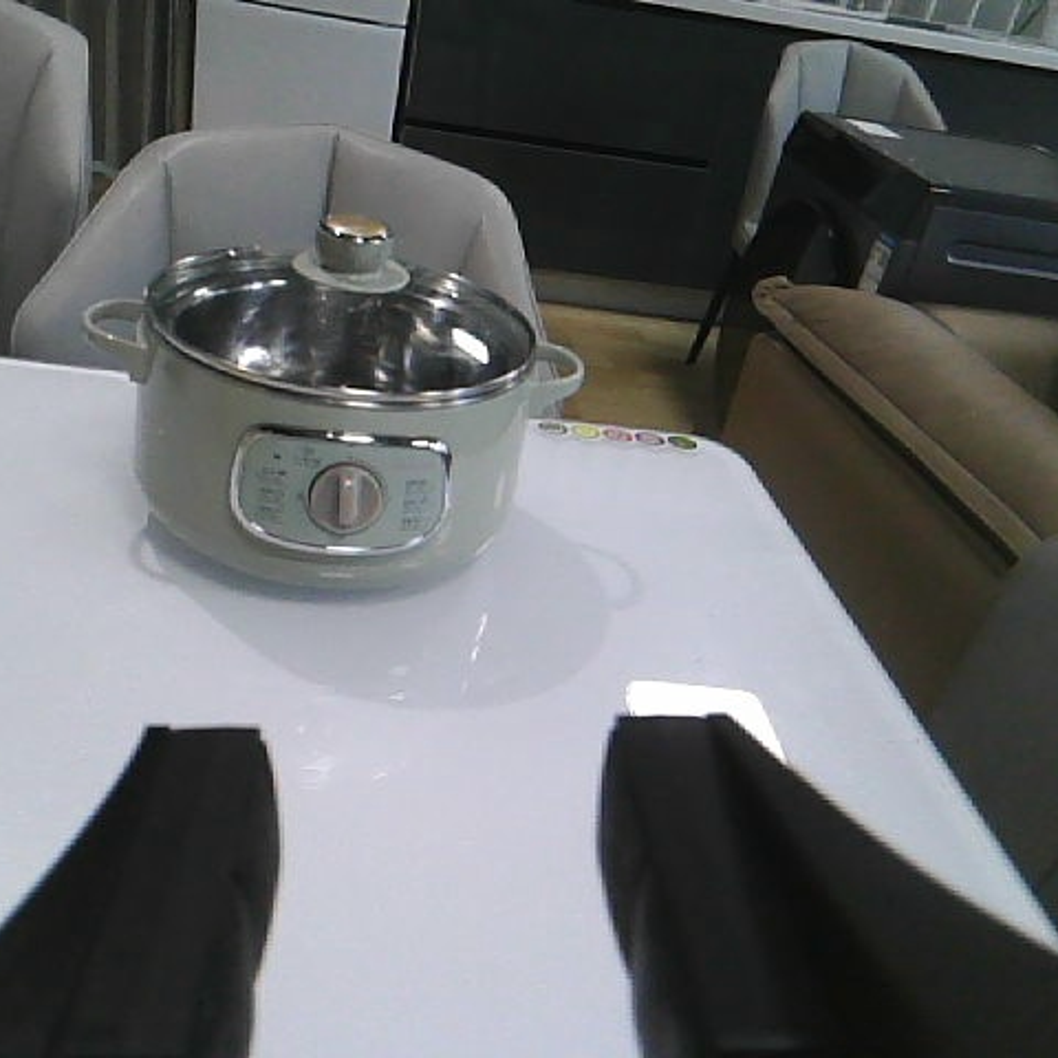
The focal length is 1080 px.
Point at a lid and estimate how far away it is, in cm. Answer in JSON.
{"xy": [338, 325], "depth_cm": 64.2}
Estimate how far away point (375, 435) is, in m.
0.58
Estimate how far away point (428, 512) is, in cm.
61.0
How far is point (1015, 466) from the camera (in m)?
1.19
